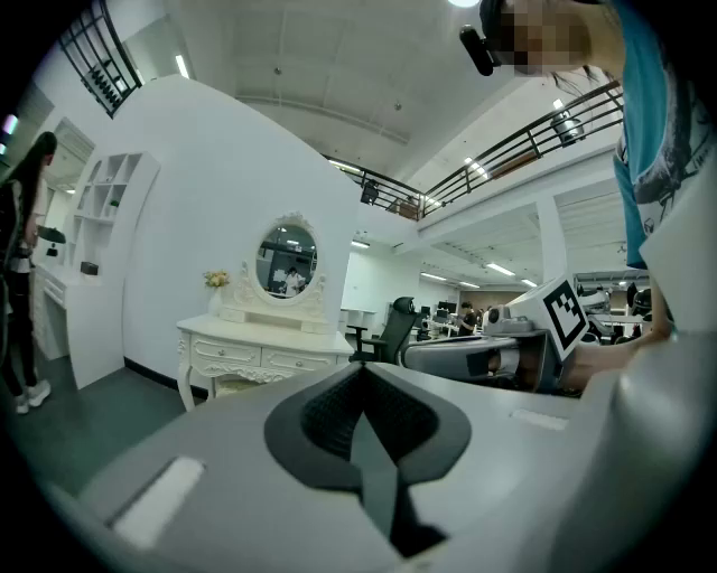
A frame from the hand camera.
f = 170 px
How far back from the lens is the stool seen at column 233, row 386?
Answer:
74.5 cm
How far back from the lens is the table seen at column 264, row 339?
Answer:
78.2 cm
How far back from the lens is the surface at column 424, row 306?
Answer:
504.4 cm
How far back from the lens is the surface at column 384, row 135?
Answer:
356.8 cm
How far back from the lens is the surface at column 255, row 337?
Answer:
77.7 cm
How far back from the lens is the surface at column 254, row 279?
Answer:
107.1 cm
